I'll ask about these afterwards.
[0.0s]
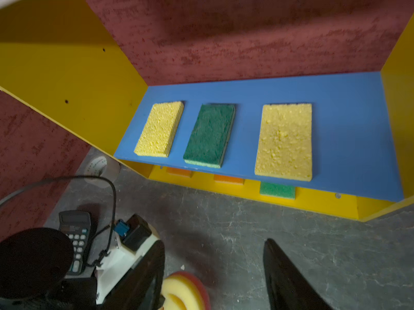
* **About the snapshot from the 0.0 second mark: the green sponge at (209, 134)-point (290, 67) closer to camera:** the green sponge at (209, 134)
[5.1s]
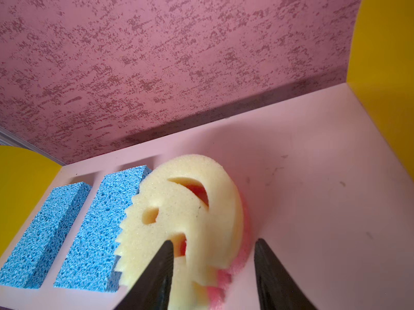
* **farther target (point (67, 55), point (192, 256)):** point (67, 55)
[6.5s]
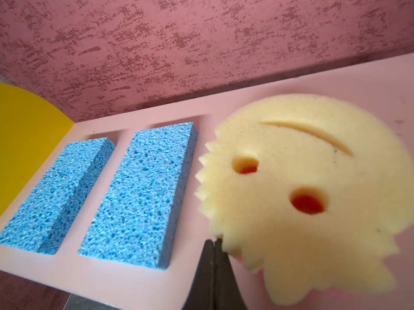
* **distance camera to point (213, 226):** 0.085m
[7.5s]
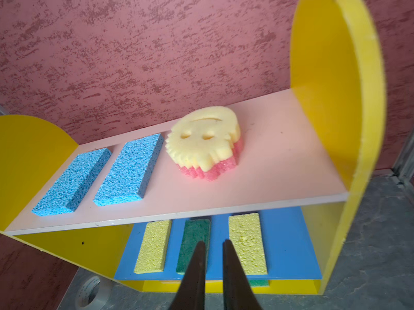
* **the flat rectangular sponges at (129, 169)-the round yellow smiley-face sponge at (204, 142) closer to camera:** the round yellow smiley-face sponge
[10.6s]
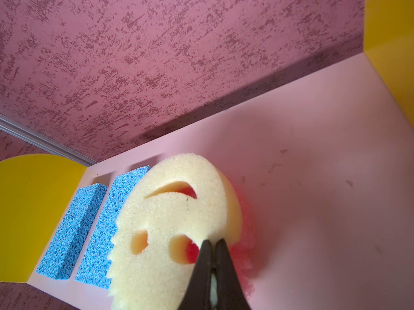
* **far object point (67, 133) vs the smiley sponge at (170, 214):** point (67, 133)
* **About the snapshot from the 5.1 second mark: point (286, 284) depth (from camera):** 0.065m
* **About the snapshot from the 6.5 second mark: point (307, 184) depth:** 0.086m
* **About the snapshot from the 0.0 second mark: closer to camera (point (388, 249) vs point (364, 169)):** point (364, 169)
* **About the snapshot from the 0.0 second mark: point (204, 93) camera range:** 0.388m
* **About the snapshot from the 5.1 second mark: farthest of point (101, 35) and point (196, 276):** point (101, 35)
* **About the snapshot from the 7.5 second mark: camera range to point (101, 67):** 0.440m
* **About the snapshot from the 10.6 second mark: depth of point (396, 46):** 0.095m
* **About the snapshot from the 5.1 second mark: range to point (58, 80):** 0.374m
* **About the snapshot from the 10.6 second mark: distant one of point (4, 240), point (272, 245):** point (4, 240)
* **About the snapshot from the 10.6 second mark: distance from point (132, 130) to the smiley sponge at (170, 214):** 0.453m
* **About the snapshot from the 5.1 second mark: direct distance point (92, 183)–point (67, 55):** 0.232m
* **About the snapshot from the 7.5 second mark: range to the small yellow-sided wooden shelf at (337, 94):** 0.143m
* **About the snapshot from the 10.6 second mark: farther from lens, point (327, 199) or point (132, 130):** point (132, 130)
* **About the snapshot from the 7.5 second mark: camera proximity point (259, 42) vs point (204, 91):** point (259, 42)
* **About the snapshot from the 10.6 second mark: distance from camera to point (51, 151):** 0.657m
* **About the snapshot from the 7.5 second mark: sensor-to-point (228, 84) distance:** 0.432m
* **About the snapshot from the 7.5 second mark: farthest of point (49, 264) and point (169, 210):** point (49, 264)
